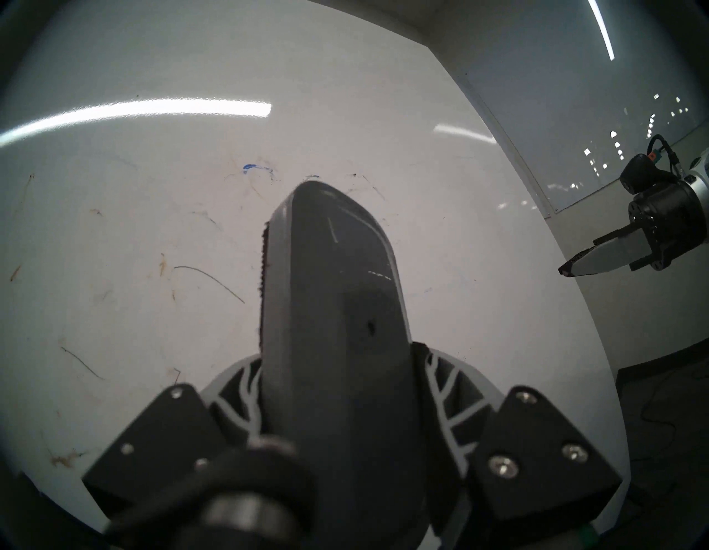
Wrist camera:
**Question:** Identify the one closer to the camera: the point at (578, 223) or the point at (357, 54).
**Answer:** The point at (357, 54)

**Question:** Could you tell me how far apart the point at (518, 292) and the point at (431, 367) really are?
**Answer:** 0.433 metres

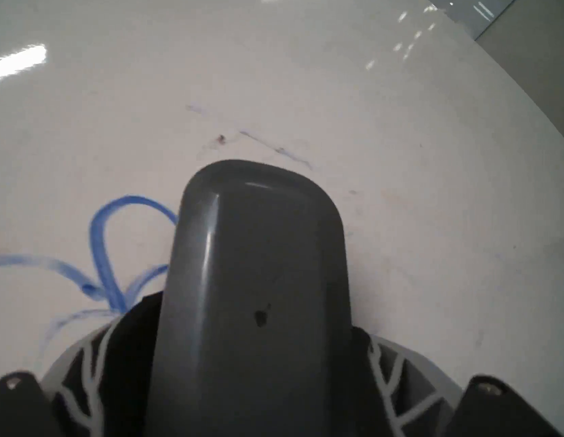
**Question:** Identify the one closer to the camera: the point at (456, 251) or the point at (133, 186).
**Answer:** The point at (133, 186)

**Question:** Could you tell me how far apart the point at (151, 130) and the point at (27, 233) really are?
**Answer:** 0.069 metres

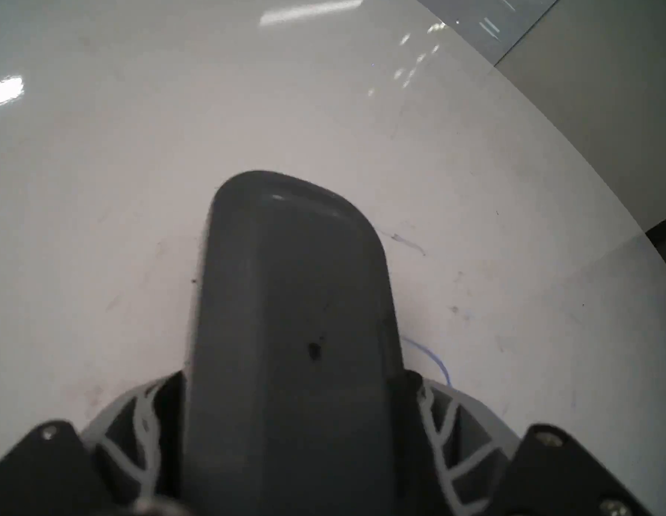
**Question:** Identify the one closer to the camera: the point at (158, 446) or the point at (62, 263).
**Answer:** The point at (158, 446)

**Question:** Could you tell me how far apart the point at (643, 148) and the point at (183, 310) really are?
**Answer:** 2.106 metres

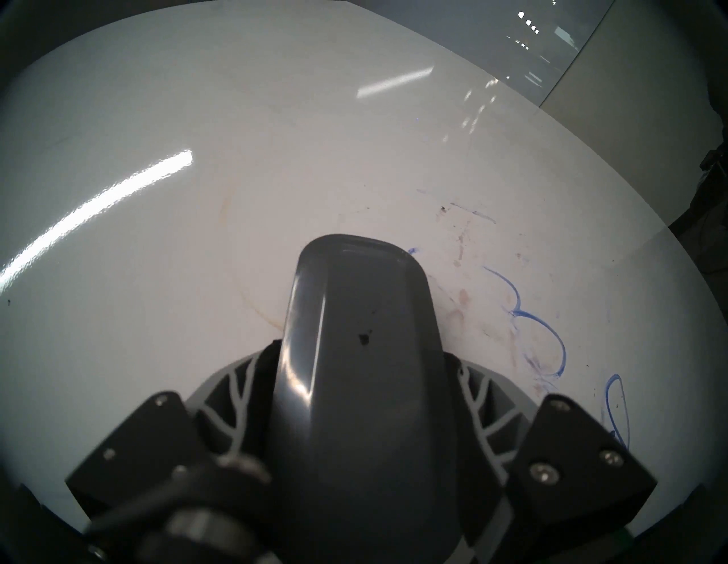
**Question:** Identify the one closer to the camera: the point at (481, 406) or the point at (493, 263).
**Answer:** The point at (481, 406)

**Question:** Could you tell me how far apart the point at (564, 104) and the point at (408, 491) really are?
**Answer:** 2.030 metres

